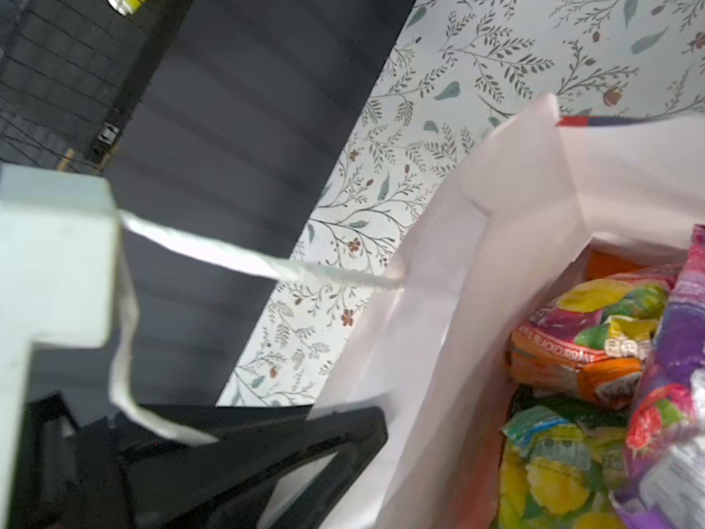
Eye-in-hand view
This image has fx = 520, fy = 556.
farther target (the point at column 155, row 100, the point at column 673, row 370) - The point at column 155, row 100.
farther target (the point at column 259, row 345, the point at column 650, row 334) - The point at column 259, row 345.
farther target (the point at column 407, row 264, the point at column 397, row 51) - The point at column 397, row 51.
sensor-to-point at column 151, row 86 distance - 52 centimetres.
